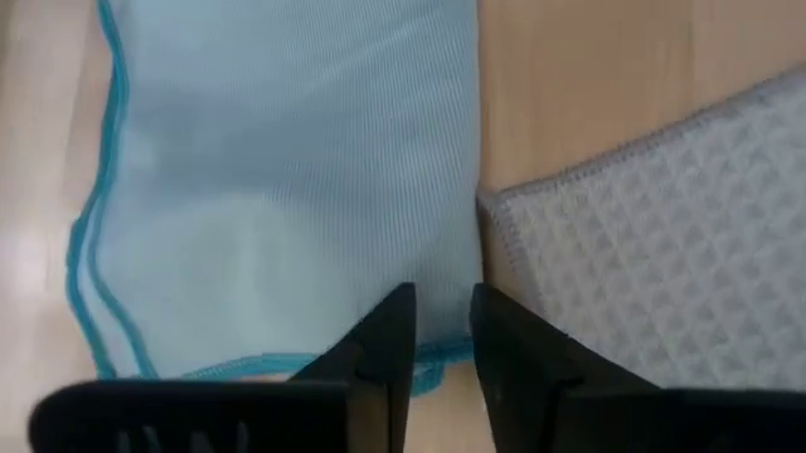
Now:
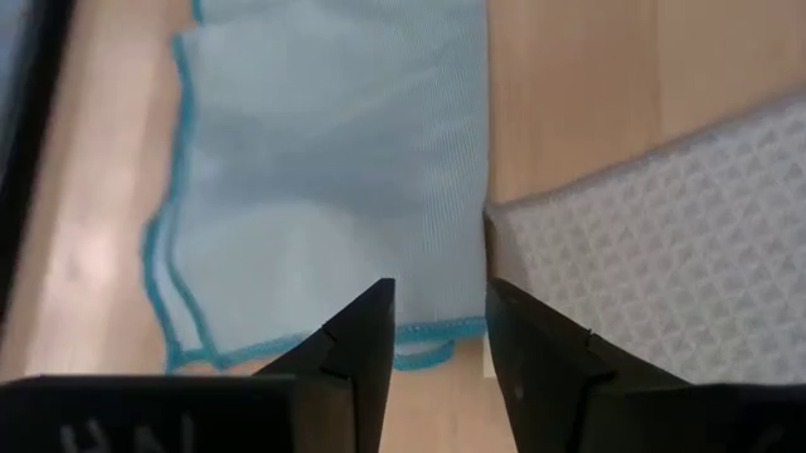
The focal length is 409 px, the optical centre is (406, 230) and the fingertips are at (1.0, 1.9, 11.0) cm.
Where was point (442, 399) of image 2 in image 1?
[432, 435]
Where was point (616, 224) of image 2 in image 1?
[641, 212]
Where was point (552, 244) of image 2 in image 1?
[563, 239]
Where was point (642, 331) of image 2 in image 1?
[680, 344]
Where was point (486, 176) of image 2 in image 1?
[478, 158]
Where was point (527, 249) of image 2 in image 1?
[532, 246]
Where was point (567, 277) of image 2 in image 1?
[582, 278]
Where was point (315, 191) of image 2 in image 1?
[268, 182]
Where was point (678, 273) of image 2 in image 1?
[723, 271]
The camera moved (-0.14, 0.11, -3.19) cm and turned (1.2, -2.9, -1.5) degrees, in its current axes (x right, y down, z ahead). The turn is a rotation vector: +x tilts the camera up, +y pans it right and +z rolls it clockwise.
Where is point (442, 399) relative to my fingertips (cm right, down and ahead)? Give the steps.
In image 1: (432, 435)
Lens distortion: small
With the camera's turn undone = (432, 435) rotated by (-1.2, 2.9, 1.5) degrees = (448, 448)
Disparity in y = 448 − 399 = 49 px
Pixels from centre = 448 − 230 = 218 px
Depth = (focal length × move down − pixels from centre × move ahead) / disparity = (409 × 0.11 − 218 × (-3.19)) / 49 = (44.99 − (-695.42)) / 49 = 740.41 / 49 = 15.1 cm
Right of the camera = (x − centre x) × depth / focal length = (442 − 406) × 15.1 / 409 = 1.3 cm
Down from the camera = (y − centre y) × depth / focal length = (399 − 230) × 15.1 / 409 = 6.2 cm
From the fingertips = (right, down, depth) − fingertips = (1.3, 6.2, 15.1) − (1.0, 1.9, 11.0) = (0.3, 4.3, 4.1) cm
Is that point where the fingertips would close? no
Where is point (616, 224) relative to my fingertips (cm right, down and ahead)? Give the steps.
In image 1: (641, 212)
Lens distortion: small
With the camera's turn undone = (641, 212) rotated by (-1.2, 2.9, 1.5) degrees = (670, 227)
Disparity in x = 670 − 616 = 54 px
Pixels from centre = 670 − 406 = 264 px
Depth = (focal length × move right − pixels from centre × move ahead) / disparity = (409 × (-0.14) − 264 × (-3.19)) / 54 = (-57.26 − (-842.16)) / 54 = 784.9 / 54 = 14.5 cm
Right of the camera = (x − centre x) × depth / focal length = (616 − 406) × 14.5 / 409 = 7.4 cm
Down from the camera = (y − centre y) × depth / focal length = (224 − 230) × 14.5 / 409 = -0.2 cm
From the fingertips = (right, down, depth) − fingertips = (7.4, -0.2, 14.5) − (1.0, 1.9, 11.0) = (6.4, -2.1, 3.5) cm
Is that point where the fingertips would close? no
